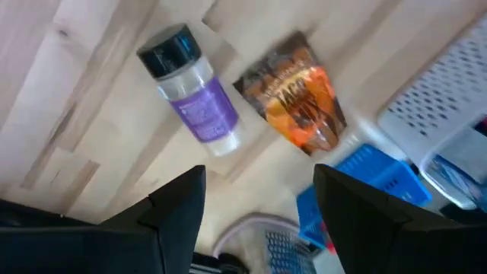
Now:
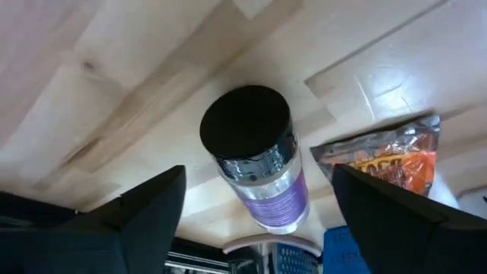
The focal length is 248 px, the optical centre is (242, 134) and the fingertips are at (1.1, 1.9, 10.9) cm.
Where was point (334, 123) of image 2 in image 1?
[237, 55]
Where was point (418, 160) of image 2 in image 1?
[315, 78]
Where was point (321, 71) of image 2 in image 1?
[210, 9]
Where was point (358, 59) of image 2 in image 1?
out of view
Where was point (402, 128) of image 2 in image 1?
[284, 47]
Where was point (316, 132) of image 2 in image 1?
[230, 68]
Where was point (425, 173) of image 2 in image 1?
[324, 86]
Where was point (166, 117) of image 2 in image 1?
[121, 70]
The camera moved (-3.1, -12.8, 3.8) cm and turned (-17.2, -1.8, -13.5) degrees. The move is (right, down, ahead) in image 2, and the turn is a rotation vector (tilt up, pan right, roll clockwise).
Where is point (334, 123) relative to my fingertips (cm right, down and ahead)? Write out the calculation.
Match in image 1: (237, 55)
Lens distortion: small
Corrected for the turn = (237, 55) rotated by (17.2, 1.8, 13.5) degrees = (276, -36)
Shift in y = -36 - 123 = -159 px
Pixels from centre = -36 - 134 = -170 px
Depth = (focal length * move down - pixels from centre * move ahead) / shift = (248 * (-12.8) - (-170) * 3.8) / (-159) = (-3174.4 - (-646)) / (-159) = -2528.4 / (-159) = 15.9 cm
Right of the camera = (x - centre x) * depth / focal length = (334 - 242) * 15.9 / 248 = 5.9 cm
Down from the camera = (y - centre y) * depth / focal length = (123 - 134) * 15.9 / 248 = -0.7 cm
Offset = (right, down, depth) - fingertips = (5.9, -0.7, 15.9) - (1.1, 1.9, 10.9) = (4.8, -2.6, 5.0) cm
Between the fingers? no
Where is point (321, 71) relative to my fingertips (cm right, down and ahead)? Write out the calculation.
Match in image 1: (210, 9)
Lens distortion: small
Corrected for the turn = (210, 9) rotated by (17.2, 1.8, 13.5) degrees = (259, -109)
Shift in y = -109 - 71 = -180 px
Pixels from centre = -109 - 134 = -243 px
Depth = (focal length * move down - pixels from centre * move ahead) / shift = (248 * (-12.8) - (-243) * 3.8) / (-180) = (-3174.4 - (-923.4)) / (-180) = -2251 / (-180) = 12.5 cm
Right of the camera = (x - centre x) * depth / focal length = (321 - 242) * 12.5 / 248 = 4.0 cm
Down from the camera = (y - centre y) * depth / focal length = (71 - 134) * 12.5 / 248 = -3.2 cm
Offset = (right, down, depth) - fingertips = (4.0, -3.2, 12.5) - (1.1, 1.9, 10.9) = (2.9, -5.1, 1.6) cm
Between the fingers? no
